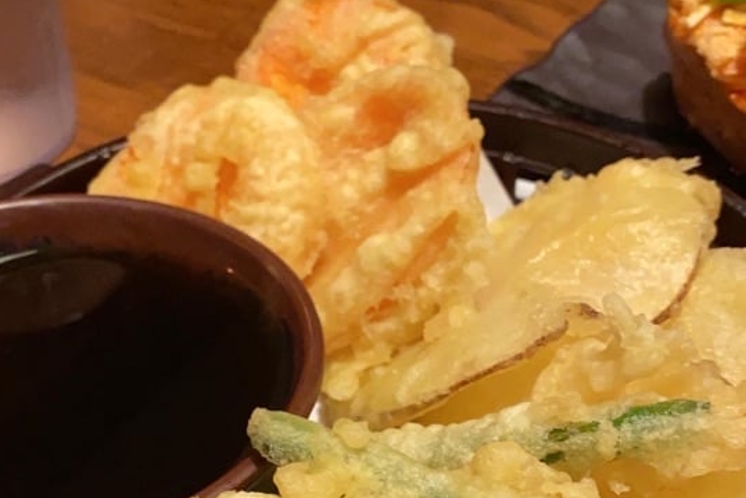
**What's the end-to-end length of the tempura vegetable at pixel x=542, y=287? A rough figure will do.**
approx. 0.09 m

